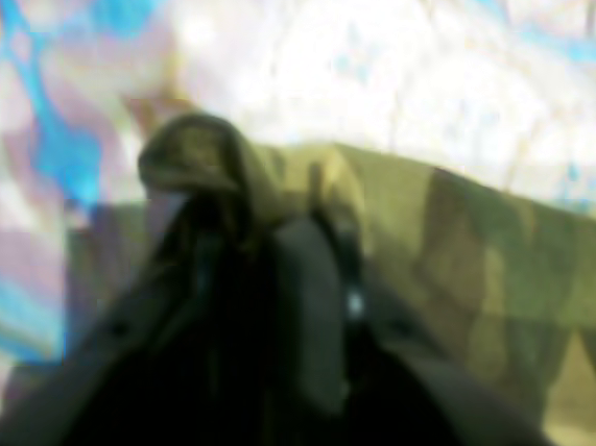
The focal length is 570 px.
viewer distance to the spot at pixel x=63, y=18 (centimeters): 16.2
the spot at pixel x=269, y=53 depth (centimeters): 16.7
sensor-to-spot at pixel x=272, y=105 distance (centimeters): 16.6
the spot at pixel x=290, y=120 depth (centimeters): 16.6
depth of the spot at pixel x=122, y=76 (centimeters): 16.5
